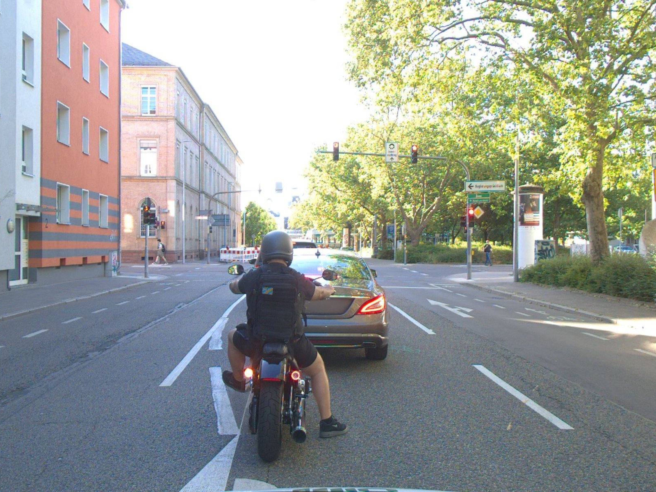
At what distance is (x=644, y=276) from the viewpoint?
55.8 feet

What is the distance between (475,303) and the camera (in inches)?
713

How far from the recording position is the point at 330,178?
77.2 metres

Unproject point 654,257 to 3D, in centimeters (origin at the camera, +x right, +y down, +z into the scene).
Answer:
(840, 27, 1729)

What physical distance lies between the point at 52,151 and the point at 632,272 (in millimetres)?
18481

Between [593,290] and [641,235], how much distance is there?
7.98 ft

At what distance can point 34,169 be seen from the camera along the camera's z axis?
69.1ft

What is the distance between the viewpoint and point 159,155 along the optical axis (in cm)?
4779

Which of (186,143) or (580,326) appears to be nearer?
(580,326)

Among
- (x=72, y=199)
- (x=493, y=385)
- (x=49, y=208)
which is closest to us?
(x=493, y=385)

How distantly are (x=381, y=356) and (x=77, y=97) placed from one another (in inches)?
800

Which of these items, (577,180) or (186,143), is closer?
(577,180)

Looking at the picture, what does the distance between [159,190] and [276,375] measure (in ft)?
149

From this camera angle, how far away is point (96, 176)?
2751cm

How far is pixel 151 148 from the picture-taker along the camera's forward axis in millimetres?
47918

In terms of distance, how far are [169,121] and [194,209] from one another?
1082 cm

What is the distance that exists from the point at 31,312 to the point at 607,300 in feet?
48.2

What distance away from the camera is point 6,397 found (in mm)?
6845

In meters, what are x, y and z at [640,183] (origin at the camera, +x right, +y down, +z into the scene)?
(10.17, -1.95, 21.83)

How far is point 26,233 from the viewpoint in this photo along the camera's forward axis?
21.4 m

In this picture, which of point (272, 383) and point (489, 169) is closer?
point (272, 383)

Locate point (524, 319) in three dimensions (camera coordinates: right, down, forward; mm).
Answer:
(4237, 1508, 14404)

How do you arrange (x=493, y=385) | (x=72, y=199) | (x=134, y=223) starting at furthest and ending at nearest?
(x=134, y=223) → (x=72, y=199) → (x=493, y=385)
